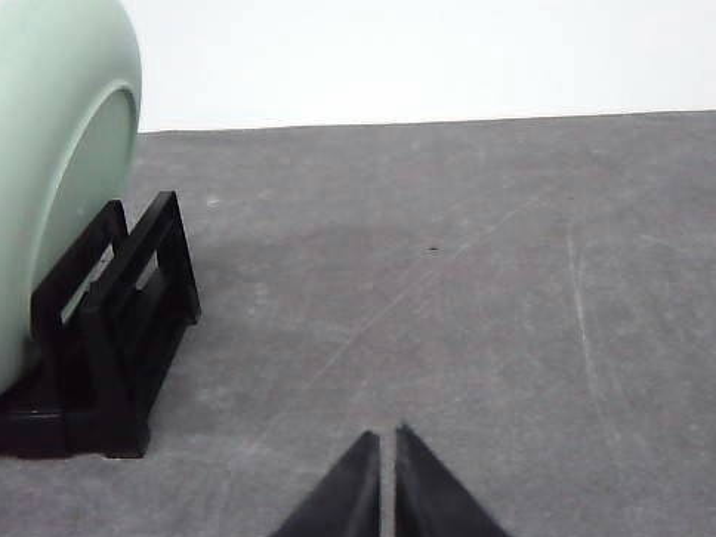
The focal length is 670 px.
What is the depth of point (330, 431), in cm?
30.7
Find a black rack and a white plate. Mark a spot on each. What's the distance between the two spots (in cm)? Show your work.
Black rack: at (85, 398), depth ≈ 30.0 cm
White plate: at (22, 157), depth ≈ 22.2 cm
Difference in the image plane ≈ 9.3 cm
Depth difference = 30.0 − 22.2 = 7.8 cm
Distance = √(difference in the image plane² + depth difference²) = √(9.3² + 7.8²) = 12.1 cm
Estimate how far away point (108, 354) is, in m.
0.27
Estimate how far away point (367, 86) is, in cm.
68.7
